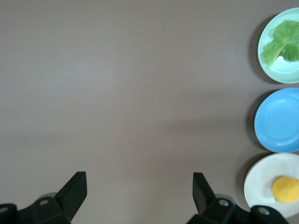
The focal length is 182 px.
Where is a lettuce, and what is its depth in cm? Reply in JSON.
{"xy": [281, 42], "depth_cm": 50.2}
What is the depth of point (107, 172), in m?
0.585
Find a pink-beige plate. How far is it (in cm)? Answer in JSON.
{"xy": [259, 179], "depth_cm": 58.2}
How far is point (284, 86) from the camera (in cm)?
54.4
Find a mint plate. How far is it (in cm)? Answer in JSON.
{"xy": [280, 75], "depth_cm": 52.3}
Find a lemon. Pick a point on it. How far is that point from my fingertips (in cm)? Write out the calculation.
Where the fingertips would meet: pixel (139, 182), depth ≈ 16.4 cm
Lemon: pixel (286, 189), depth ≈ 54.3 cm
Ahead = object depth - fingertip depth = 54.3 - 16.4 = 37.9 cm
Right of the fingertips ≈ 41.9 cm
Down from the fingertips ≈ 16.5 cm
Total distance = sqrt(ahead^2 + right^2 + down^2) = sqrt(37.9^2 + 41.9^2 + 16.5^2) = 58.9 cm
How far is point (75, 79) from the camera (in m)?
0.535
